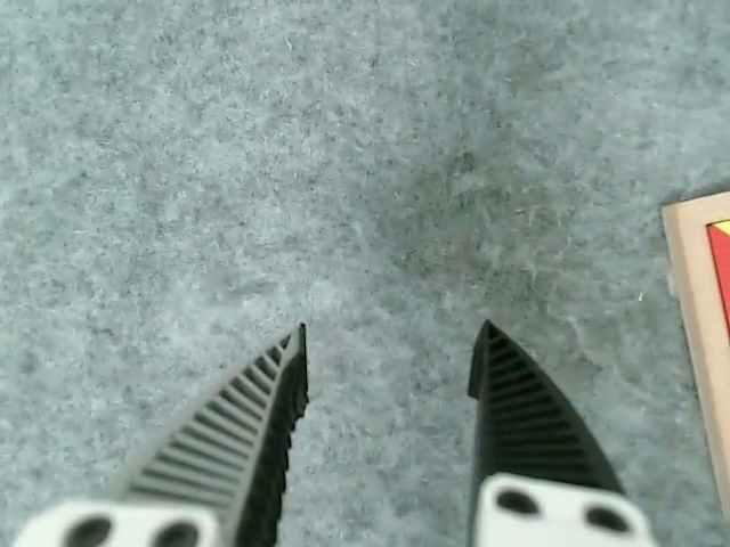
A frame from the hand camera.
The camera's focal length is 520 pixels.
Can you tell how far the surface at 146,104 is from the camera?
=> 0.181 m
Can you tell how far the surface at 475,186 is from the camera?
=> 0.182 m
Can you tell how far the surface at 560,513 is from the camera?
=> 0.073 m
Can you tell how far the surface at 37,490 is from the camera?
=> 0.186 m
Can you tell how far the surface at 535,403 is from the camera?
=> 0.099 m
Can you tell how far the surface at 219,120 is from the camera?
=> 0.181 m
